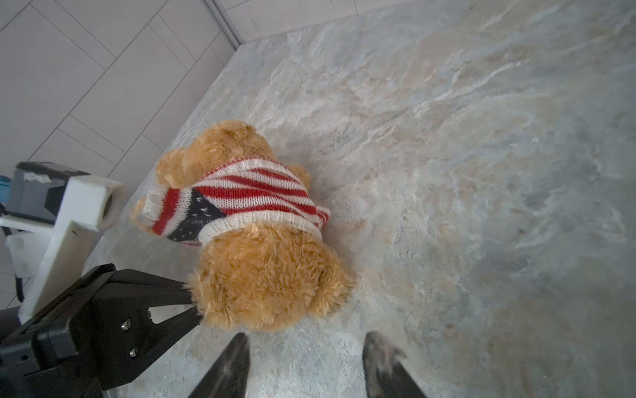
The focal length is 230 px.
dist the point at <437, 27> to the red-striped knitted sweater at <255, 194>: 37.2 centimeters
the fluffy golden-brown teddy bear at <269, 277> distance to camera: 15.7 centimeters
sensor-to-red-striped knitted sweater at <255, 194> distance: 17.6 centimeters
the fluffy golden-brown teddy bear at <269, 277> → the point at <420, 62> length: 34.4 centimeters
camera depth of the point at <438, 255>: 21.8 centimeters
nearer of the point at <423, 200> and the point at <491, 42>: the point at <423, 200>
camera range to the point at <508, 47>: 30.0 centimeters
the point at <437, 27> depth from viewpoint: 36.9 centimeters
